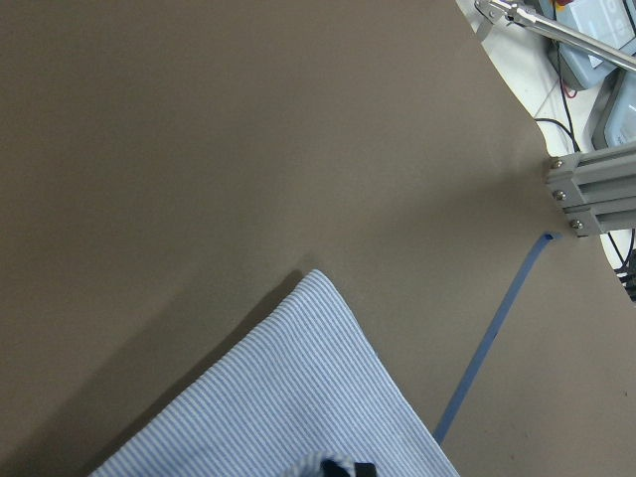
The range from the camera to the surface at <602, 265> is 42.6 cm.
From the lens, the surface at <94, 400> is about 19.1 cm away.
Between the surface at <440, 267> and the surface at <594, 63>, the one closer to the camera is the surface at <440, 267>.
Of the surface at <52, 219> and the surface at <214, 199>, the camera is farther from the surface at <214, 199>.
